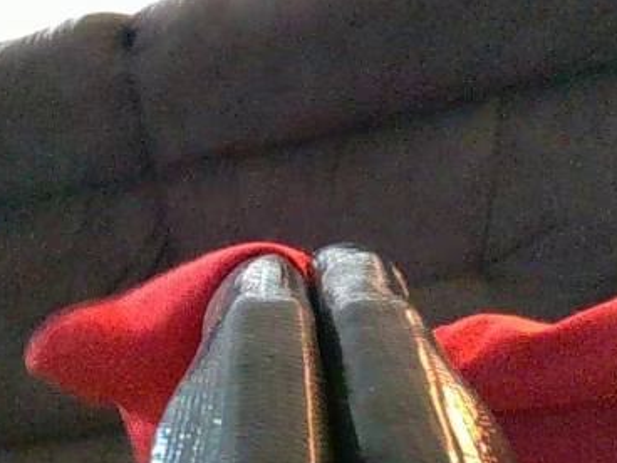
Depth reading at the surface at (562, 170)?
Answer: 69.6 cm
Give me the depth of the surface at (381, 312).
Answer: 7.2 cm
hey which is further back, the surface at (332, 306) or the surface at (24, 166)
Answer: the surface at (24, 166)
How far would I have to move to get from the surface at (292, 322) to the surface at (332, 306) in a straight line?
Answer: 0.8 cm
